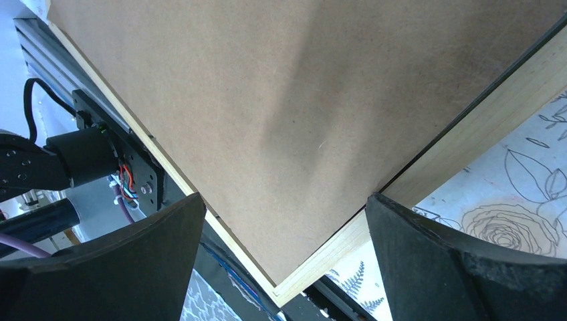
How far apart are the fingertips and the brown backing sheet at 292,95? Report lengths in m. No need to be exact. Just the number.
Answer: 0.06
